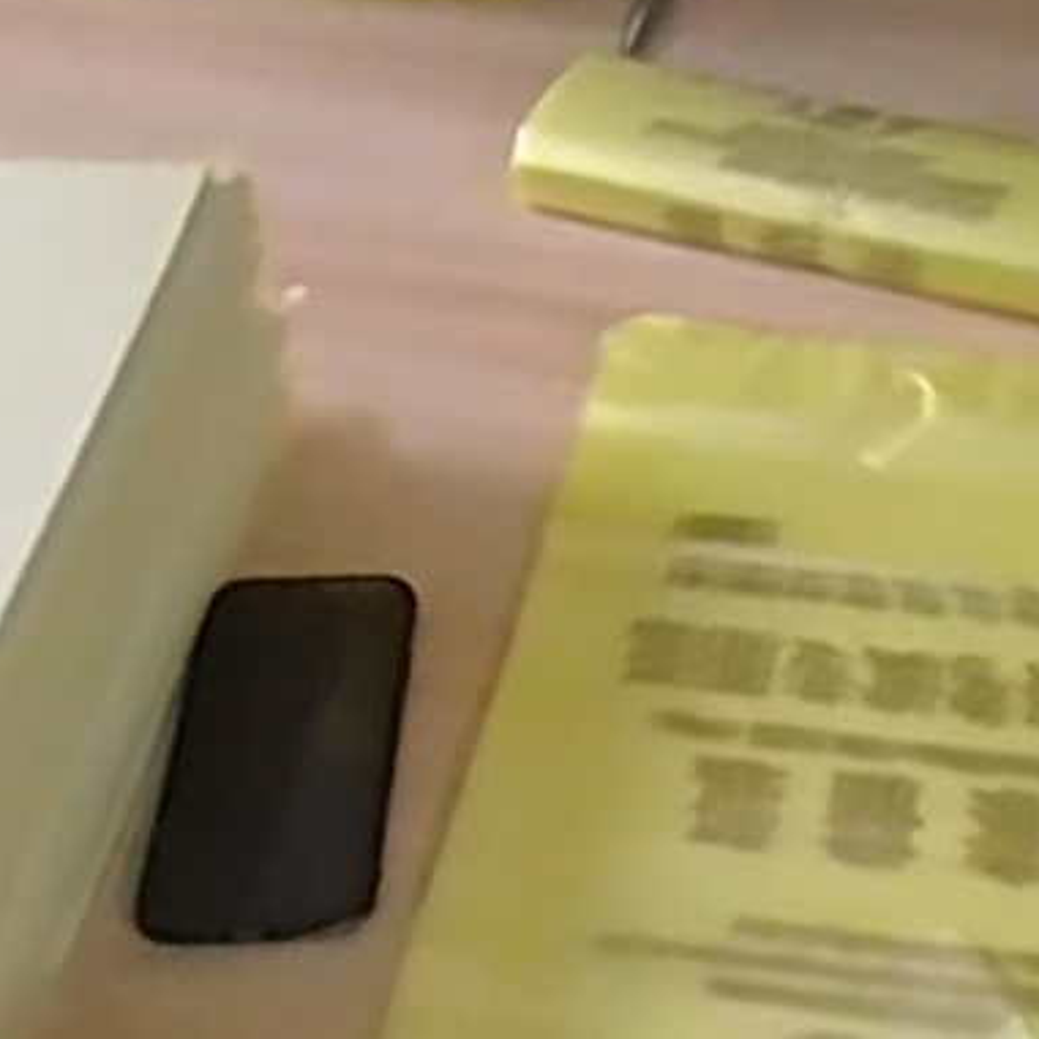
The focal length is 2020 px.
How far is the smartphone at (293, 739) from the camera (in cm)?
71.0
